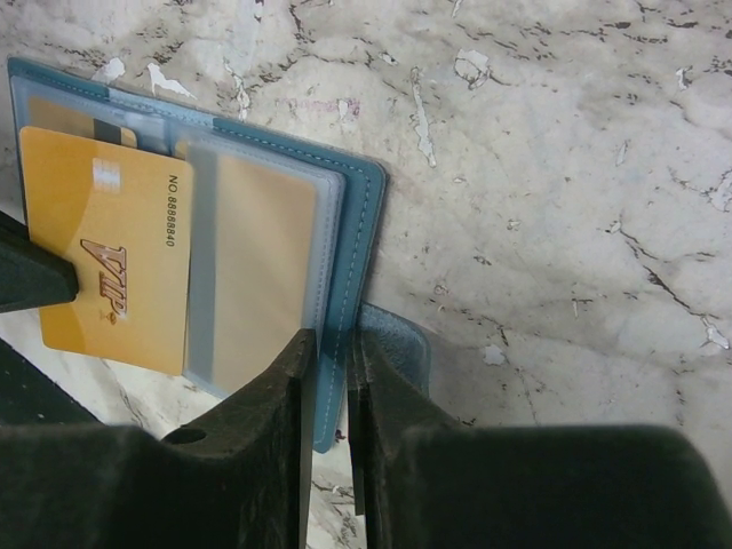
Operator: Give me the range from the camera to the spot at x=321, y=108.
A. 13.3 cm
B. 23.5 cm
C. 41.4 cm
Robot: A. 13.3 cm
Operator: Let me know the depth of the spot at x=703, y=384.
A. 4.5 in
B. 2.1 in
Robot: A. 4.5 in
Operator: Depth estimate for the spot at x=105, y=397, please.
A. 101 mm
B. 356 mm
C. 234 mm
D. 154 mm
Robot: C. 234 mm
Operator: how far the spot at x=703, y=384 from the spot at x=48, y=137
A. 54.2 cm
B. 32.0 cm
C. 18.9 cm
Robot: C. 18.9 cm
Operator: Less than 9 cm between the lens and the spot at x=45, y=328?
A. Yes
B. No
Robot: B. No
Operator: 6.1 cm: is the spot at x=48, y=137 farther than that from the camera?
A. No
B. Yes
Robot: B. Yes
